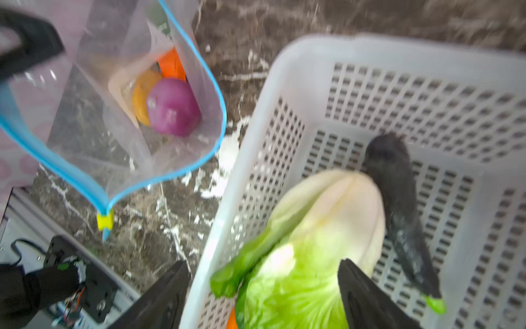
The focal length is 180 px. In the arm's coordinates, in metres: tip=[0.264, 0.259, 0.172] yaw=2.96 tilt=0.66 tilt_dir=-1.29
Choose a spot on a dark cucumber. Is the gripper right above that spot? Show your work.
Dark cucumber: at (399, 182)
Going straight down, the gripper lands at: (286, 234)
Error right in the image ≈ 0.104 m
Error up in the image ≈ 0.043 m
Image right, in the arm's axes = (cos(yaw), sin(yaw)) = (cos(2.96), sin(2.96)) = (-0.984, 0.181)
Image up, in the arm's axes = (-sin(yaw), cos(yaw)) = (-0.181, -0.984)
Move = error right × image right + error up × image up = 0.104 × (-0.984, 0.181) + 0.043 × (-0.181, -0.984) = (-0.110, -0.023) m
Goal = tip + move = (0.264, 0.259) + (-0.110, -0.023) = (0.154, 0.236) m
Distance to move = √((-0.110)² + (-0.023)²) = 0.112 m
Lined up (within 0.02 m)? 0.112 ≥ 0.02, so no
